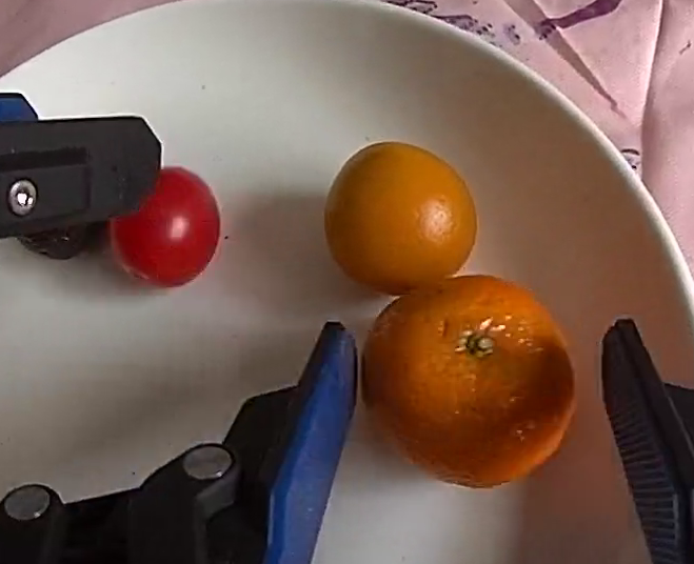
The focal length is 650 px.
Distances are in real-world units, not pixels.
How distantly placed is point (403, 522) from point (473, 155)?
9.5 cm

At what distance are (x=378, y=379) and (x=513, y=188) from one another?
0.208 ft

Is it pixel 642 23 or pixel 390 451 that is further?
pixel 642 23

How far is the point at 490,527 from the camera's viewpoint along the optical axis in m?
0.135

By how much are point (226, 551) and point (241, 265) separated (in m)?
0.112

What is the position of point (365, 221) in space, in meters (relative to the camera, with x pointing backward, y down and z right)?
(-0.147, -0.014, 0.004)

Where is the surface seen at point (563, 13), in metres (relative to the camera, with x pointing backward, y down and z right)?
(-0.202, -0.093, 0.074)

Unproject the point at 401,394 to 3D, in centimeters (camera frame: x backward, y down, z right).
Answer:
(-12.4, 2.2, 1.0)

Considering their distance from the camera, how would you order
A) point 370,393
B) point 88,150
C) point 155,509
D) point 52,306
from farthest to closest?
point 52,306, point 370,393, point 88,150, point 155,509

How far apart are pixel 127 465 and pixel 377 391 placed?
76 millimetres

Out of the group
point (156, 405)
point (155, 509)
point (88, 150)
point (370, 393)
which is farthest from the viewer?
point (156, 405)

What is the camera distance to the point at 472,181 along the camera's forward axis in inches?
6.58

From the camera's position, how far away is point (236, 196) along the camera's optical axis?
19.0cm

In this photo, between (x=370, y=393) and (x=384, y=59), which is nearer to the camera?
(x=370, y=393)

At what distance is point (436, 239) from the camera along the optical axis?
0.143m

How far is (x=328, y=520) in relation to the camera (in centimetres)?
14.4

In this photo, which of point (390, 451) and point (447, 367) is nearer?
point (447, 367)

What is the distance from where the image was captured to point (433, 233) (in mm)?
143

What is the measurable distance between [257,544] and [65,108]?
0.177 m

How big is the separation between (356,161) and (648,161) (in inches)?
3.56

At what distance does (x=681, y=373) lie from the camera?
0.387 ft

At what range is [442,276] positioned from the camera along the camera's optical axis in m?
0.148

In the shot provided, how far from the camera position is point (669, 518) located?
0.239 feet
